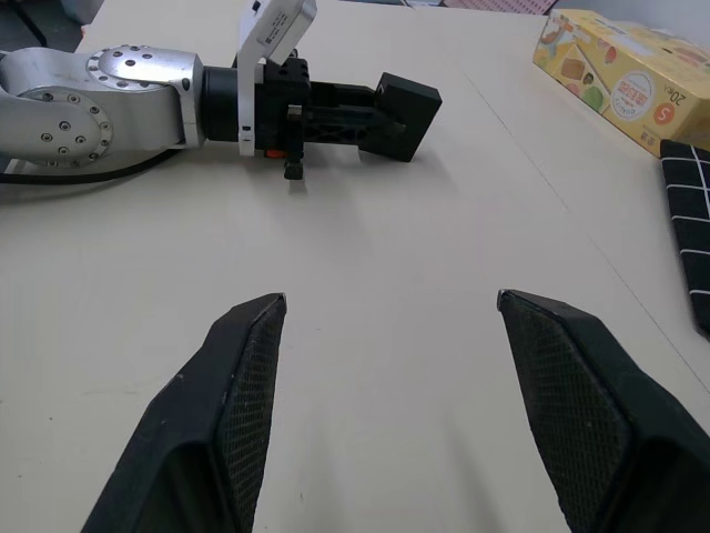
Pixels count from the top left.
Q1. Which is the more faraway one, the surface at 222,209 or the surface at 32,414?
A1. The surface at 222,209

Q2. Is the surface at 328,472 located more distant from the camera compared to the surface at 567,374? True or false?
A2. True

Q3. What distance separates the surface at 679,162 from the camera (centimeters)?
A3. ~42.1 cm

Q4. Which is the far one, the surface at 50,120 or the surface at 576,272?
A4. The surface at 576,272

Q5. Checking: how far is the surface at 679,162 from the surface at 222,209 (centimeters)?
A5. ~42.9 cm

